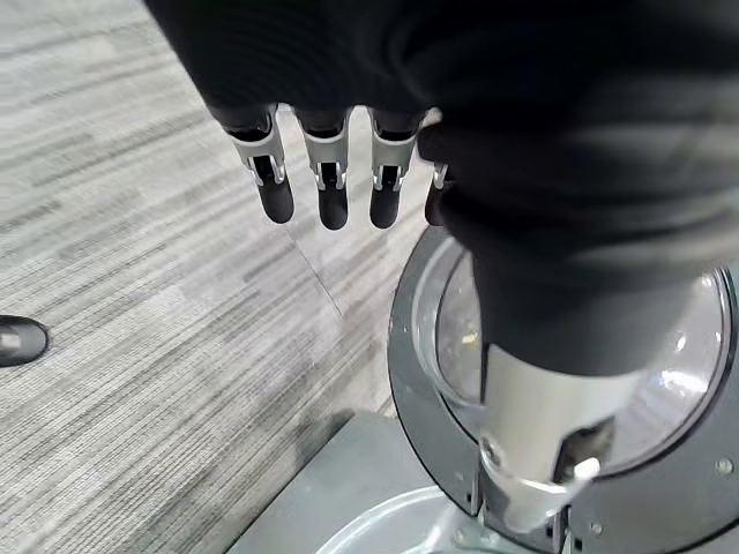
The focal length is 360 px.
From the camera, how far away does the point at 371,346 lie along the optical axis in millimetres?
813

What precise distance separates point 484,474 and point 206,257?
0.61 m

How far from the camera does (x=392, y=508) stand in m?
0.49

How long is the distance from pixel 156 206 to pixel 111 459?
38.0cm

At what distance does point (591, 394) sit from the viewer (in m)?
0.07

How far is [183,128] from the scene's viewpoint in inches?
23.92

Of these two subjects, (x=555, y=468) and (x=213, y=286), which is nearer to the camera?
(x=555, y=468)

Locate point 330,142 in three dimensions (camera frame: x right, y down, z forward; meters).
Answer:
(-0.018, -0.062, 0.143)

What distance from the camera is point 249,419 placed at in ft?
2.07

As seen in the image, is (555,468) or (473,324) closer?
(555,468)

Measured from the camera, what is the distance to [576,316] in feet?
0.20

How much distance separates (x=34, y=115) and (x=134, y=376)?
0.39 metres

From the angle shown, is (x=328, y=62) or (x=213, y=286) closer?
(x=328, y=62)

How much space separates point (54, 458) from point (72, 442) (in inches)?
0.98

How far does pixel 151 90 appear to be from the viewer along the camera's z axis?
1.916 feet

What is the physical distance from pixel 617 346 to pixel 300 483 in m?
0.66

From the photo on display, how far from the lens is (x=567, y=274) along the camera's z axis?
0.06 metres

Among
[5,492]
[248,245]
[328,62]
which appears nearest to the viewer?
[328,62]

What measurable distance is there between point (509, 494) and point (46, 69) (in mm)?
748

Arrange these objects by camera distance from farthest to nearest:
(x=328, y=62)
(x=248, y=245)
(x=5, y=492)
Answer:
(x=248, y=245)
(x=5, y=492)
(x=328, y=62)

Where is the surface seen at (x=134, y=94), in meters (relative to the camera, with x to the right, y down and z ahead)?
(-0.381, -0.325, 0.568)

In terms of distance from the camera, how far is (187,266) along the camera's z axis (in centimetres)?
59.3

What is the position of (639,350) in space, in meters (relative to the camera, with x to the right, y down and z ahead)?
(0.046, 0.009, 0.063)
